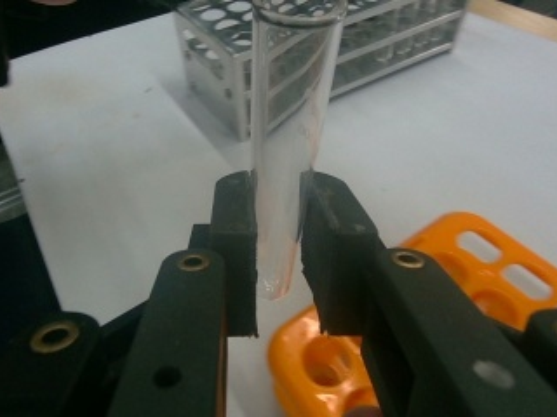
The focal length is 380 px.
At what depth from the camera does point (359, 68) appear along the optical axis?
328 millimetres

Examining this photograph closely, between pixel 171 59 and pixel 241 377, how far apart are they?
32.4cm

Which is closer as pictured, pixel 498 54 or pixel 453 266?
pixel 453 266

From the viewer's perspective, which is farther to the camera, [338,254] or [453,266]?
[453,266]

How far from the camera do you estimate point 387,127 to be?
308 millimetres

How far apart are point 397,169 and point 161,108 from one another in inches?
8.08

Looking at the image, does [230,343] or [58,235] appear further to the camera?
[58,235]

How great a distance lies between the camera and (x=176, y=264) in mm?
71

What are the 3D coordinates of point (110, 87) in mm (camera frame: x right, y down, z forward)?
(-162, -117, 352)

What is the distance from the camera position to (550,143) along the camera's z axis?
0.971 feet

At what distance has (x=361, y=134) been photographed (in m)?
0.303

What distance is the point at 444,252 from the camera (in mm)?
173

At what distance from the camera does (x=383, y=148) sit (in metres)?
0.293

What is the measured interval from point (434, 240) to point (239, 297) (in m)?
0.128

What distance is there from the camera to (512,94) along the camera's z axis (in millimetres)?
338

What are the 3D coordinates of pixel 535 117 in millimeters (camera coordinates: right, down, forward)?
(205, -73, 317)

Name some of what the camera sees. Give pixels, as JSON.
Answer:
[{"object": "clear glass test tube", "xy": [288, 138]}]

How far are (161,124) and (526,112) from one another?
30.1 cm
